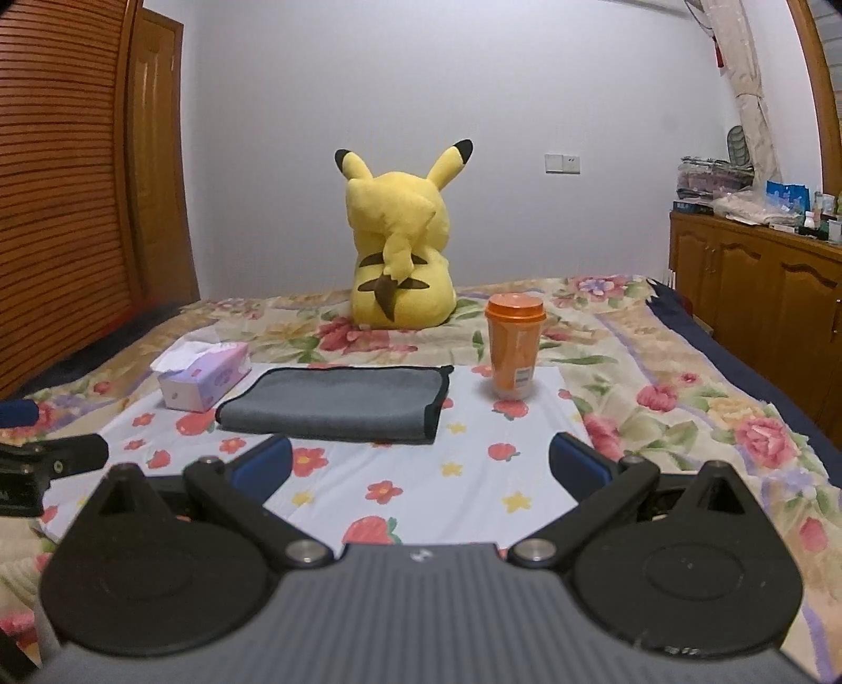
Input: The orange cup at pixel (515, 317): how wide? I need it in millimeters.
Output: around 65 mm
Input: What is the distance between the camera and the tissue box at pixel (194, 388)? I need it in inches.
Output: around 19.7 in
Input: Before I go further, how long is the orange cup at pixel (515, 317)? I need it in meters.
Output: around 0.144 m
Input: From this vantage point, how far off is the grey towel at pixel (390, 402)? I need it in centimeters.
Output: around 51.2 cm
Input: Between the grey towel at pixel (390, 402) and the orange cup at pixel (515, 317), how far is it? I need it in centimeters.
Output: around 19.8 cm
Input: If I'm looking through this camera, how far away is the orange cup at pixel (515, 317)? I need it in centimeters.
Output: around 48.0 cm
